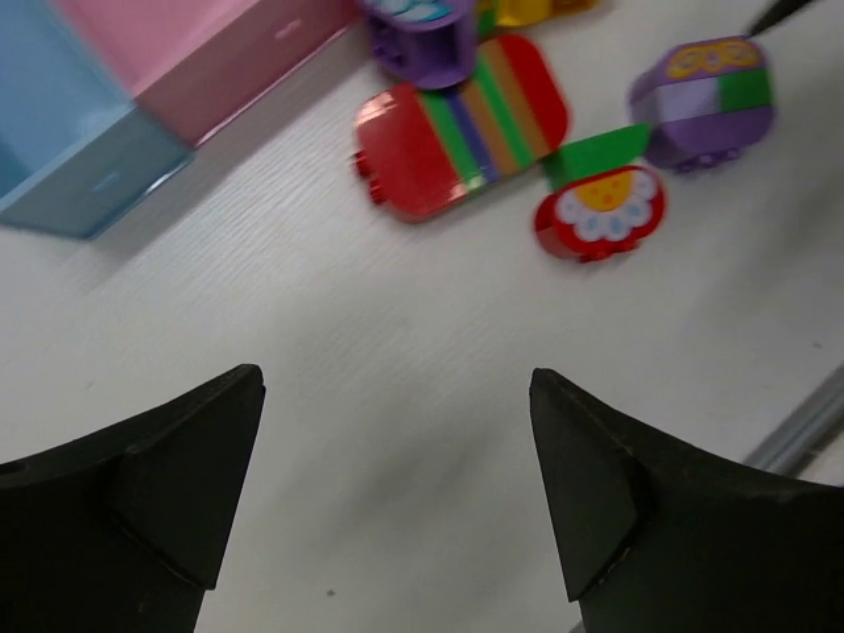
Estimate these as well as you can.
Checking the green brick seen at (745,89) against the light blue end bin seen at (83,154), the one with less depth is the light blue end bin.
The estimated width of the green brick seen at (745,89) is 20 mm.
